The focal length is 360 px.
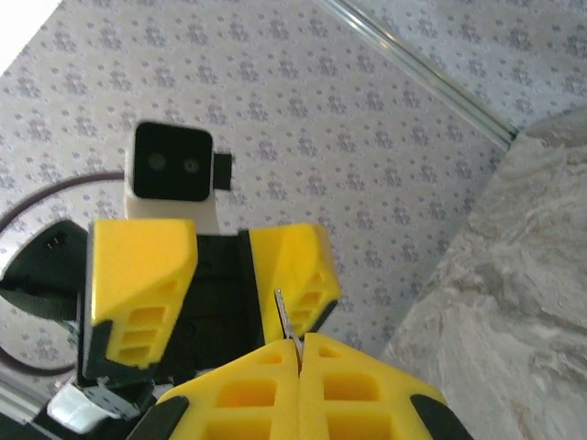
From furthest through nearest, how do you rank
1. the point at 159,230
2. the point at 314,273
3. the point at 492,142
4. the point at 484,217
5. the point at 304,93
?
the point at 492,142 → the point at 304,93 → the point at 484,217 → the point at 314,273 → the point at 159,230

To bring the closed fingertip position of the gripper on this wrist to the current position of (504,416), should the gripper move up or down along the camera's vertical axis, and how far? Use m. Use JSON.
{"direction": "down", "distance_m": 0.191}

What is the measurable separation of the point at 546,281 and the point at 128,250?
0.531 m

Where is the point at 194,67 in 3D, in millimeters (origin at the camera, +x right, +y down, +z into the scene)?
(-210, -322, 750)

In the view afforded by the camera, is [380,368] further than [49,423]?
No

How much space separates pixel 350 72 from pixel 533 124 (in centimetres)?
40.6

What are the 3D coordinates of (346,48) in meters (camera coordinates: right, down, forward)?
(0.115, -0.384, 0.794)

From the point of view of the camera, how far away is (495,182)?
28.57 inches

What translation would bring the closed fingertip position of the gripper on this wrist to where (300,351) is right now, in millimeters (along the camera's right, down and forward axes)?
(0, -5, -11)

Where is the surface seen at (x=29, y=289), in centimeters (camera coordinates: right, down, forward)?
(-16.2, 4.2, 21.7)

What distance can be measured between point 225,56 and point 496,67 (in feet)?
1.804

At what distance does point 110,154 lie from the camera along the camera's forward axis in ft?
2.370

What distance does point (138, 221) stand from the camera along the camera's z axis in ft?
0.368

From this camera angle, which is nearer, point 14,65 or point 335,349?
point 335,349

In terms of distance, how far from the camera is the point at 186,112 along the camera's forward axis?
0.745m

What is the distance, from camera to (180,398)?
0.209 feet

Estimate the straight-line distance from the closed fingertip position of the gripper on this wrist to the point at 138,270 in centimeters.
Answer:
5.3

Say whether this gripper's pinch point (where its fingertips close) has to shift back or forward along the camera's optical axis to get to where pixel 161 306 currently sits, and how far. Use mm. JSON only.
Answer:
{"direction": "forward", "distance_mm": 21}

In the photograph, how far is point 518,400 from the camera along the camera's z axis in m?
0.404

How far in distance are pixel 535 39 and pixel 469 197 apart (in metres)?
0.341

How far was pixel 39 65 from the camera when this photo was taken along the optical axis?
2.331 feet

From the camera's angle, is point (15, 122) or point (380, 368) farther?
point (15, 122)

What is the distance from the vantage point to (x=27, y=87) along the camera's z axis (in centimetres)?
70.6

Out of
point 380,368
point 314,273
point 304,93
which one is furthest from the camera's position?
point 304,93

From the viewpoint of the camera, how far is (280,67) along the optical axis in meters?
0.773

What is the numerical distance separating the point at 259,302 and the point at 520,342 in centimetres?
42.7

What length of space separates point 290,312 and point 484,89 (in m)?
0.810
